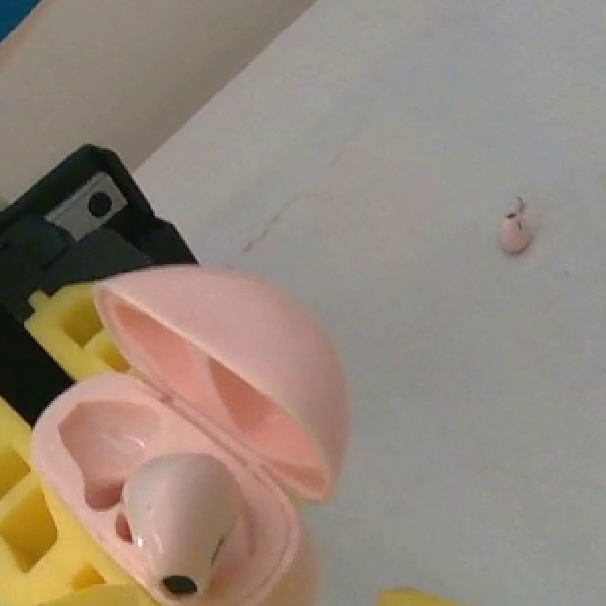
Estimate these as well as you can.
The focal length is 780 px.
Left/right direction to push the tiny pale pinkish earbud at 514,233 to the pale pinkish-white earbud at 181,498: left.
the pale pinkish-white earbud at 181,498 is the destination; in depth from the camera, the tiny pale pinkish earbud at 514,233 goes closer
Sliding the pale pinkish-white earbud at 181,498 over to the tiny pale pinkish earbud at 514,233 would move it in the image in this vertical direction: up.
